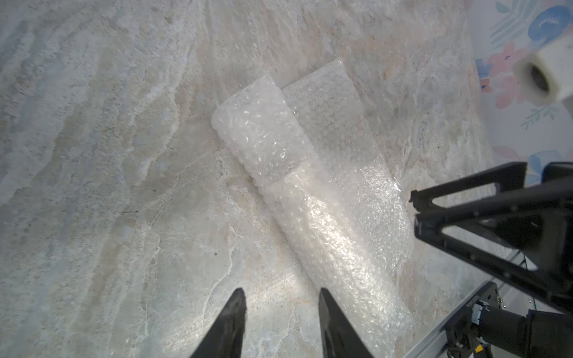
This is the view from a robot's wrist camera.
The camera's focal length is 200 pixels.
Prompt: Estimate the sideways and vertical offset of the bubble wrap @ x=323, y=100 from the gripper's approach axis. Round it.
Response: 6 centimetres right / 6 centimetres up

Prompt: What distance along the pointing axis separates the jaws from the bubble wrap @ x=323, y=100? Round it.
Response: 23 centimetres

